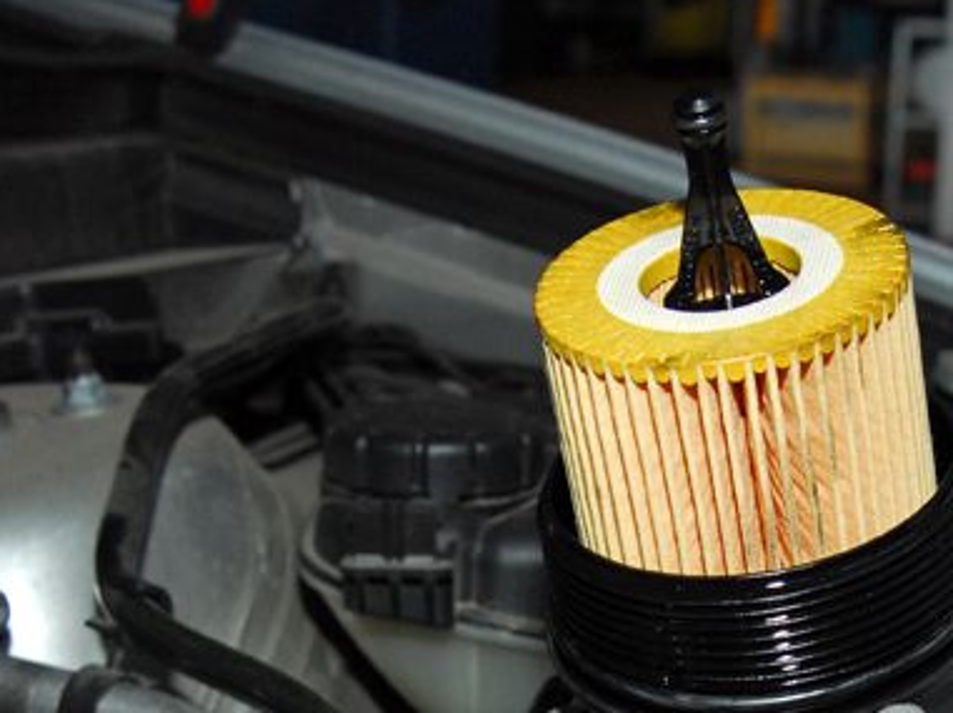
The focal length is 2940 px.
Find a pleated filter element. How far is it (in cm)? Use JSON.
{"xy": [741, 394], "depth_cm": 52.7}
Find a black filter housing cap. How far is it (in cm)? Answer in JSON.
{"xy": [776, 651], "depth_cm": 54.6}
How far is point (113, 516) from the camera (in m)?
0.753
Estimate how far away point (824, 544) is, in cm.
54.9
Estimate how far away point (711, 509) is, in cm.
54.4
